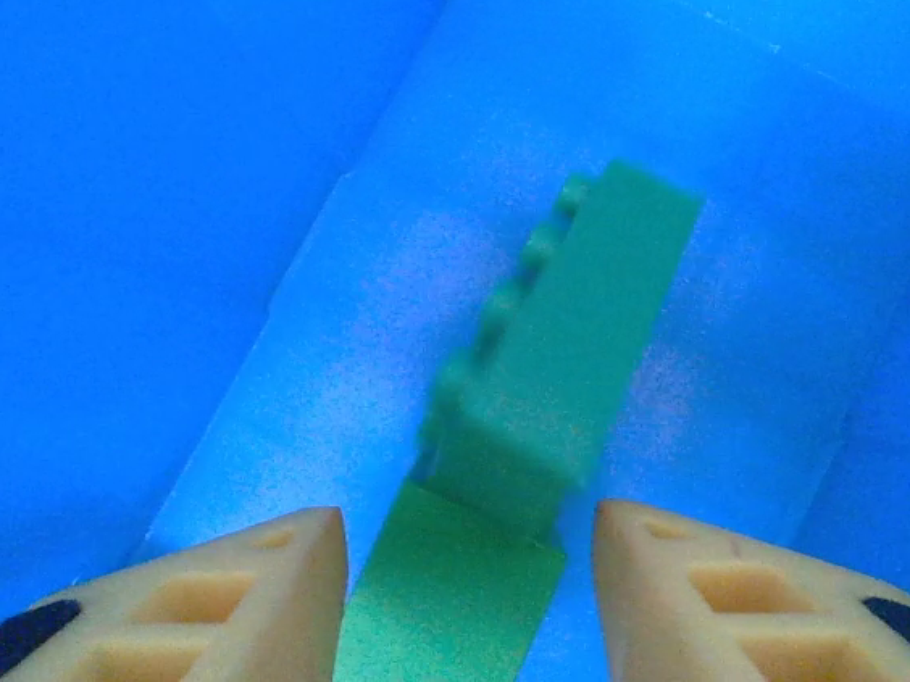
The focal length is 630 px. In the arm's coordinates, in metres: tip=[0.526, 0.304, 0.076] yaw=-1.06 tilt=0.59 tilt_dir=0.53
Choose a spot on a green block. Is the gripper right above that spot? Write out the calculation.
Green block: pixel (449, 602)
Spot straight below the gripper: (471, 516)
Gap right in the picture ≈ -0.003 m
Gap up in the picture ≈ -0.014 m
Picture right, in the arm's axes = (cos(yaw), sin(yaw)) = (cos(-1.06), sin(-1.06)) = (0.489, -0.872)
Picture up, in the arm's axes = (-sin(yaw), cos(yaw)) = (0.872, 0.489)
Move = gap right * picture right + gap up * picture up = -0.003 * (0.489, -0.872) + (-0.014) * (0.872, 0.489) = (-0.014, -0.004) m
New position = tip + move = (0.526, 0.304) + (-0.014, -0.004) = (0.512, 0.300) m
Distance to move = sqrt((-0.014)^2 + (-0.004)^2) = 0.015 m
Lined up (within 0.02 m)? 0.015 < 0.02, so yes
